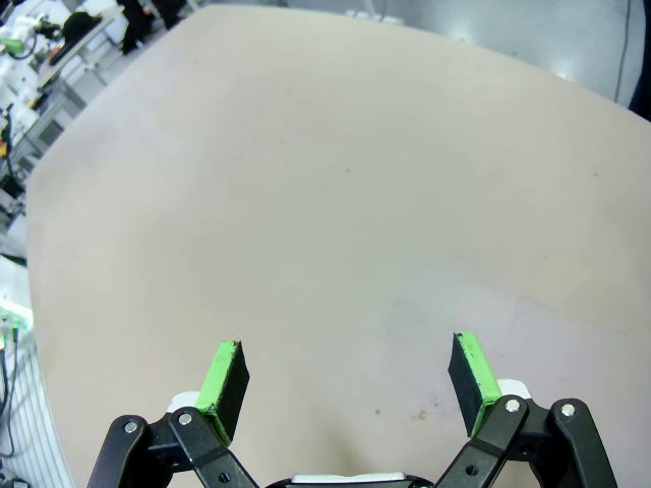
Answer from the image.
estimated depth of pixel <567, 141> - 243 millimeters.
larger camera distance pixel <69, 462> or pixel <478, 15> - Pixel <478, 15>.
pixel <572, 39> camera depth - 1494 millimeters.
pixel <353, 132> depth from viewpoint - 323 millimeters.
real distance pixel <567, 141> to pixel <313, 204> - 215 millimeters.
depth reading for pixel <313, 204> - 298 millimeters.
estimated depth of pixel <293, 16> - 508 millimeters.
